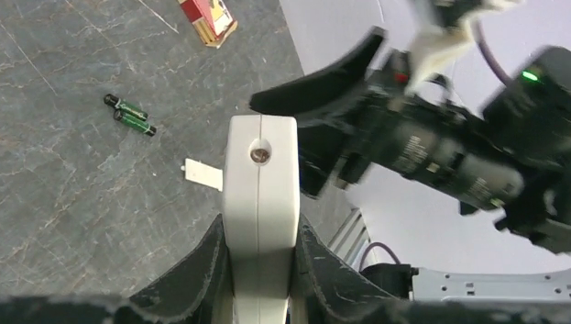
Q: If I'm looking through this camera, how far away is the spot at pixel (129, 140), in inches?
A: 14.3 inches.
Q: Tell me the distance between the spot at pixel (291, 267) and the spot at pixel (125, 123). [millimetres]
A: 293 millimetres.
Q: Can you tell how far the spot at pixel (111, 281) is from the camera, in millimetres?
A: 312 millimetres.
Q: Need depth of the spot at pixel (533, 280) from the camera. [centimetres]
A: 47.0 centimetres.
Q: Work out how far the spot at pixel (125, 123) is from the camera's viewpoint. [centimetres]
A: 36.1 centimetres.
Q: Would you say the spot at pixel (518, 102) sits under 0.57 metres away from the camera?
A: Yes.
